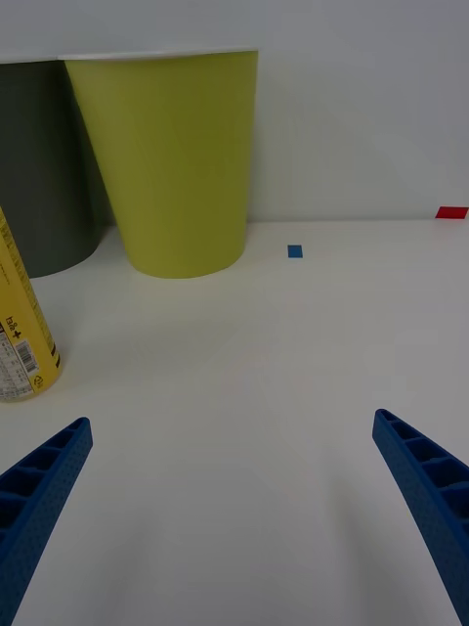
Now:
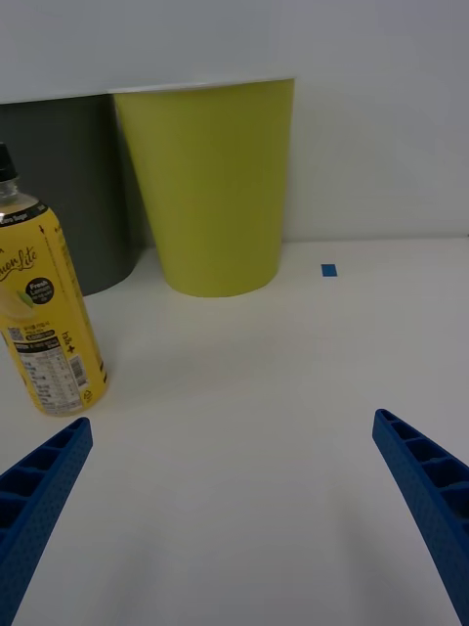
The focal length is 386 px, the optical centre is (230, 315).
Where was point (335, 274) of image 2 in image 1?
[301, 255]
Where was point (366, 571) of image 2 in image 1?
[308, 553]
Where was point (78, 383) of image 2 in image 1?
[27, 369]
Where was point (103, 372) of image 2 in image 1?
[55, 357]
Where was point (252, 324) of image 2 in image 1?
[213, 306]
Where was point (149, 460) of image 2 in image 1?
[99, 446]
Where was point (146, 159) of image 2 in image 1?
[100, 133]
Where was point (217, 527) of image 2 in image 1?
[164, 513]
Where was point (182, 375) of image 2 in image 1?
[138, 359]
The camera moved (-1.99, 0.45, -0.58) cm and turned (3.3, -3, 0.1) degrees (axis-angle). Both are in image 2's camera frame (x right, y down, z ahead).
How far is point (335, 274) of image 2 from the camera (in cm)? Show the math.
Match in image 1: (301, 255)
Lens distortion: small
Corrected for the turn = (301, 255) rotated by (-3.3, 3, -0.1) degrees = (321, 277)
Shift in x = 321 − 335 = -14 px
Pixels from centre = 321 − 230 = 91 px
Depth = (focal length × move right − pixels from centre × move ahead) / shift = (386 × (-1.99) − 91 × (-0.58)) / (-14) = (-768.14 − (-52.78)) / (-14) = -715.36 / (-14) = 51.1 cm
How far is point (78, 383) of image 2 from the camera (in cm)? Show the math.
Match in image 1: (27, 369)
Lens distortion: small
Corrected for the turn = (27, 369) rotated by (-3.3, 3, -0.1) degrees = (50, 391)
Shift in x = 50 − 78 = -28 px
Pixels from centre = 50 − 230 = -180 px
Depth = (focal length × move right − pixels from centre × move ahead) / shift = (386 × (-1.99) − (-180) × (-0.58)) / (-28) = (-768.14 − 104.4) / (-28) = -872.54 / (-28) = 31.2 cm
